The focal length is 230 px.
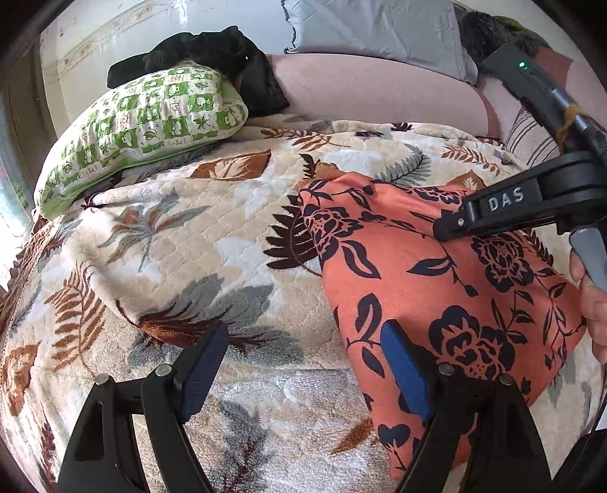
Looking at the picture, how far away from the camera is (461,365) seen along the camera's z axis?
9.4 cm

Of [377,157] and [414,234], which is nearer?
[414,234]

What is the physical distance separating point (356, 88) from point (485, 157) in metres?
0.362

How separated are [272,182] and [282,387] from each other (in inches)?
9.90

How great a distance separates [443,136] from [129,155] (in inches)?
27.47

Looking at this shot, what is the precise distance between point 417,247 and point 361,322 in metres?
0.067

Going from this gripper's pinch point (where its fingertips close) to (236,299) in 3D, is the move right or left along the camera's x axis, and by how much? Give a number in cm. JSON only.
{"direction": "left", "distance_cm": 5.6}

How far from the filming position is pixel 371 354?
11.6 centimetres

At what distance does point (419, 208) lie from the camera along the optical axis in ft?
0.690

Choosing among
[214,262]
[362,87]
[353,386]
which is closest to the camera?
[353,386]

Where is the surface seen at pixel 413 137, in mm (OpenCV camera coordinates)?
(247, -273, 421)

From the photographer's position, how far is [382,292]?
0.439 feet

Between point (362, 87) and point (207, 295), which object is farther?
point (362, 87)

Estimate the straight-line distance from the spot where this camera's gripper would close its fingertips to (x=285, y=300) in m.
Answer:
0.061

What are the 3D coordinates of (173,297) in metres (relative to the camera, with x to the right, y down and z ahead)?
(-0.117, 0.034, 0.187)

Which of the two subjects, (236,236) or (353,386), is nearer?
(353,386)

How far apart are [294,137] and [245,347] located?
394 mm

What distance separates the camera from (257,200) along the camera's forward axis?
10.95 inches

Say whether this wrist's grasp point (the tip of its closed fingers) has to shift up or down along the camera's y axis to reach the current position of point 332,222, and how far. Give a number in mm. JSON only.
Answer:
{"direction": "up", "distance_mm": 66}

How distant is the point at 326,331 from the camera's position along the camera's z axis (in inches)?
6.62

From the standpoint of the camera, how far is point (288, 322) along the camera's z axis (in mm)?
176

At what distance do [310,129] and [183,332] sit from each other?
0.456 meters

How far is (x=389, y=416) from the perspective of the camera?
0.092 metres

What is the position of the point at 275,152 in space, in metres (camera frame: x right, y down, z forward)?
(-0.047, -0.190, 0.376)

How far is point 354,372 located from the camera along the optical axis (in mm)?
122

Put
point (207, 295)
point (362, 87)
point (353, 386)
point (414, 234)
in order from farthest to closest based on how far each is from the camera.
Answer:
1. point (362, 87)
2. point (207, 295)
3. point (414, 234)
4. point (353, 386)

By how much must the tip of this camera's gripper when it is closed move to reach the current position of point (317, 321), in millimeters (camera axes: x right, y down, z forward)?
(12, 13, 46)
